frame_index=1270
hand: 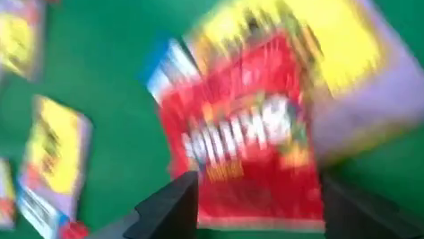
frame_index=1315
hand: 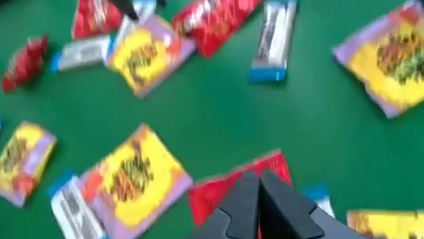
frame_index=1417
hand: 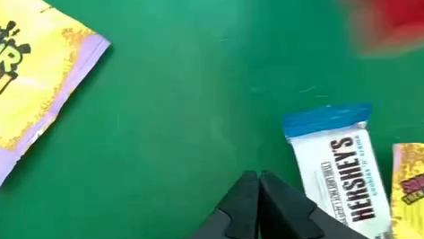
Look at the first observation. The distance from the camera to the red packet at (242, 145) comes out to 11.9 centimetres.
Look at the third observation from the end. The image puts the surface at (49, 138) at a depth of 26.7 centimetres.
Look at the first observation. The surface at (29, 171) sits 29.2 centimetres from the camera.
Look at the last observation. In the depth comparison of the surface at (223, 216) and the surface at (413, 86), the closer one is the surface at (223, 216).
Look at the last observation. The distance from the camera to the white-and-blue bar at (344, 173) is 10.7 centimetres.
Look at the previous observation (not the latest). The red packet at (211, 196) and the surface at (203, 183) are 1.3 centimetres apart.
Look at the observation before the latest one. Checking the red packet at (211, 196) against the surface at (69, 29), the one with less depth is the red packet at (211, 196).
